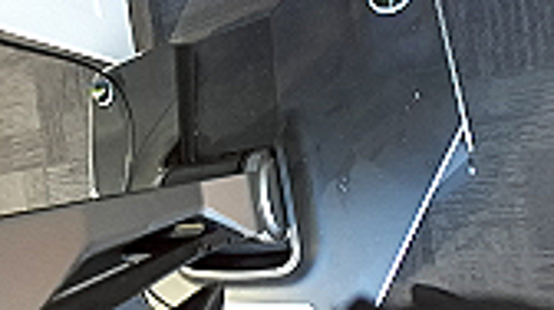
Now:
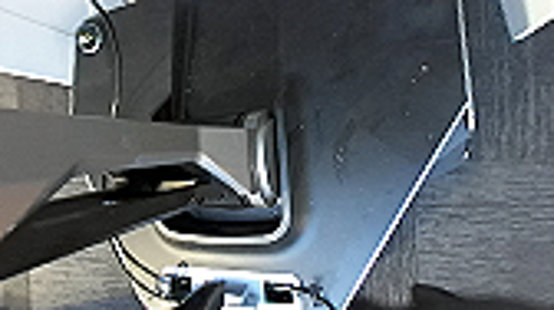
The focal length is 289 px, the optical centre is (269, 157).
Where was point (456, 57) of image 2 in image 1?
[447, 82]
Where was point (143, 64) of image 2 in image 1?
[153, 111]
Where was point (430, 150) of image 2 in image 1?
[430, 175]
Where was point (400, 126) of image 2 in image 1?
[399, 153]
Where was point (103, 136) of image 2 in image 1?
[116, 217]
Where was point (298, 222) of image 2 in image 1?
[308, 253]
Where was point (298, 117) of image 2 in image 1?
[299, 151]
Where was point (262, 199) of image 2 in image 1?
[269, 236]
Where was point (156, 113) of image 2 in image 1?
[168, 157]
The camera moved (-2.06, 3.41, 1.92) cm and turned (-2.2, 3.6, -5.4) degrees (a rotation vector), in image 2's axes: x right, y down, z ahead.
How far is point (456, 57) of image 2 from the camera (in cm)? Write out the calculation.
Same point in image 1: (447, 82)
Lens distortion: small
With the camera's turn undone = (447, 82) rotated by (2.2, -3.6, 5.4) degrees = (431, 89)
Disparity in y = 89 - 57 = 32 px
Pixels from centre = 89 - 157 = -68 px
Depth = (focal length * move down - pixels from centre * move ahead) / disparity = (289 * 3.41 - (-68) * 1.92) / 32 = (985.49 - (-130.56)) / 32 = 1116.05 / 32 = 34.9 cm
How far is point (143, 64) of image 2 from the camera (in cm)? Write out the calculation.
Same point in image 1: (153, 111)
Lens distortion: small
With the camera's turn undone = (153, 111) rotated by (2.2, -3.6, 5.4) degrees = (136, 86)
Disparity in y = 86 - 64 = 22 px
Pixels from centre = 86 - 157 = -71 px
Depth = (focal length * move down - pixels from centre * move ahead) / disparity = (289 * 3.41 - (-71) * 1.92) / 22 = (985.49 - (-136.32)) / 22 = 1121.81 / 22 = 51.0 cm
